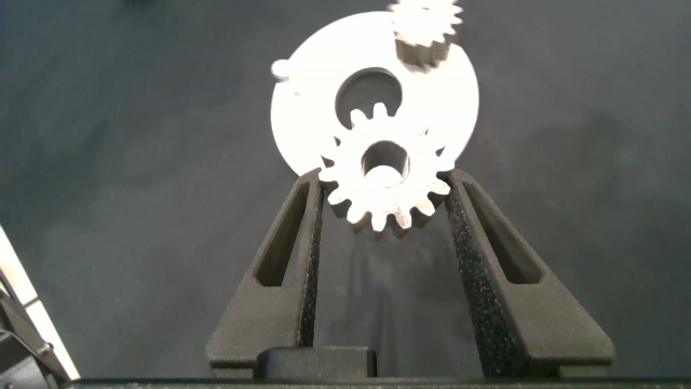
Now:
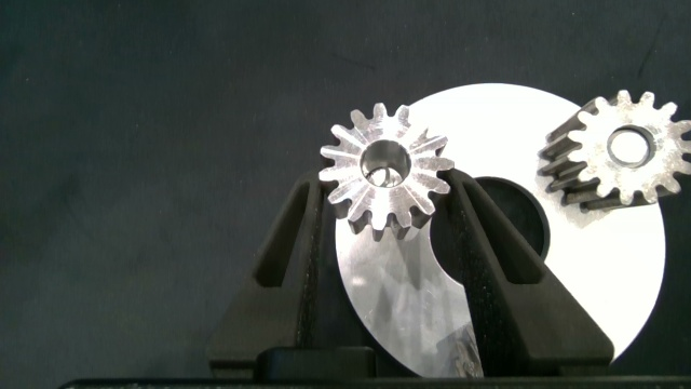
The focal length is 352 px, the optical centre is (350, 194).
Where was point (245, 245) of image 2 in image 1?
[215, 152]
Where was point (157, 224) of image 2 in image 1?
[154, 155]
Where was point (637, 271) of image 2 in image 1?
[457, 98]
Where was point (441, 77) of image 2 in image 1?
[326, 22]
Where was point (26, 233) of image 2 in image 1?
[64, 185]
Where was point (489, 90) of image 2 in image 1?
[353, 19]
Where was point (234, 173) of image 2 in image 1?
[203, 110]
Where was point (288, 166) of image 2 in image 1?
[238, 97]
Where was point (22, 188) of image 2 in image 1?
[59, 157]
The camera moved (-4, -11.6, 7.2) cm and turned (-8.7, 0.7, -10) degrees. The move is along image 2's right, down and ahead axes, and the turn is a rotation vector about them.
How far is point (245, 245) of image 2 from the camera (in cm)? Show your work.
In image 1: (215, 152)
Lens distortion: small
With the camera's turn undone = (215, 152) rotated by (8.7, -0.7, 10) degrees = (220, 72)
Parallax in y = 72 - 245 = -173 px
Pixels from centre = 72 - 194 = -122 px
Depth = (focal length · move down - pixels from centre · move ahead) / parallax = (352 · (-11.6) - (-122) · 7.2) / (-173) = (-4083.2 - (-878.4)) / (-173) = -3204.8 / (-173) = 18.5 cm
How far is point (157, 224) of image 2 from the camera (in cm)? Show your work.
In image 1: (154, 155)
Lens distortion: small
With the camera's turn undone = (154, 155) rotated by (8.7, -0.7, 10) degrees = (156, 63)
Parallax in y = 63 - 224 = -161 px
Pixels from centre = 63 - 194 = -131 px
Depth = (focal length · move down - pixels from centre · move ahead) / parallax = (352 · (-11.6) - (-131) · 7.2) / (-161) = (-4083.2 - (-943.2)) / (-161) = -3140 / (-161) = 19.5 cm
